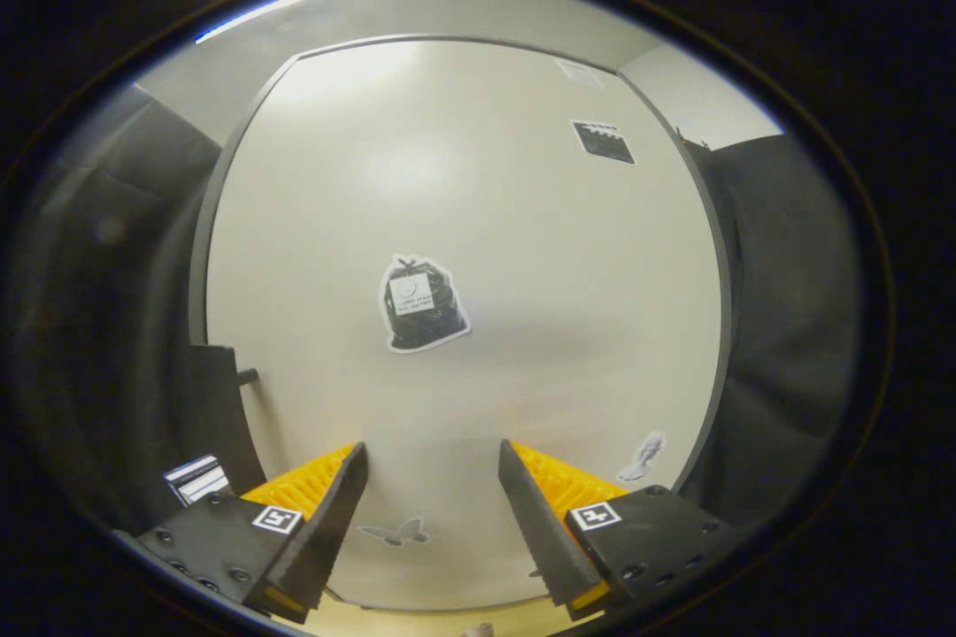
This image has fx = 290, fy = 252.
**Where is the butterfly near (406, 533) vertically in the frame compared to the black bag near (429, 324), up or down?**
down

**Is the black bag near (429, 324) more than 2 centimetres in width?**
yes

